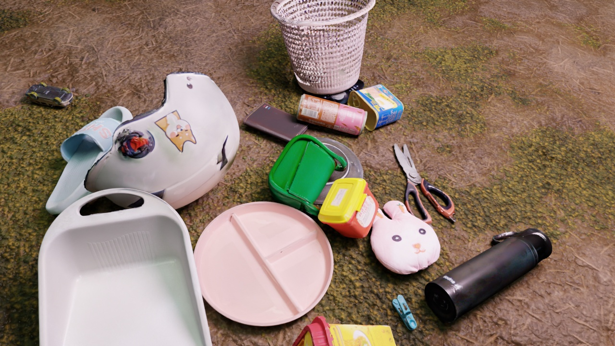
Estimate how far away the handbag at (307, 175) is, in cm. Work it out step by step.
Opposite edges: (316, 138), (278, 202)
Actual span ≈ 13.8 cm
Span in pixels = √((316 − 278)² + (202 − 138)²) = 74 px
Focal length ≈ 440 px
Distance = focal length × actual span ÷ span in pixels = 440 × 13.8 ÷ 74 = 82.1 cm
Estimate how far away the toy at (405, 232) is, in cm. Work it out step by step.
Opposite edges: (399, 201), (399, 274)
Actual span ≈ 13.0 cm
Span in pixels = 274 − 201 = 73 px
Distance = focal length × actual span ÷ span in pixels = 440 × 13.0 ÷ 73 = 78.4 cm
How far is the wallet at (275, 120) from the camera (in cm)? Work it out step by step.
Opposite edges: (252, 111), (302, 133)
Actual span ≈ 11.9 cm
Span in pixels = √((302 − 252)² + (133 − 111)²) = 55 px
Distance = focal length × actual span ÷ span in pixels = 440 × 11.9 ÷ 55 = 95.2 cm
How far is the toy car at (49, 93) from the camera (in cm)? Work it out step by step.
Opposite edges: (27, 89), (72, 100)
Actual span ≈ 9.7 cm
Span in pixels = √((72 − 27)² + (100 − 89)²) = 46 px
Distance = focal length × actual span ÷ span in pixels = 440 × 9.7 ÷ 46 = 92.8 cm
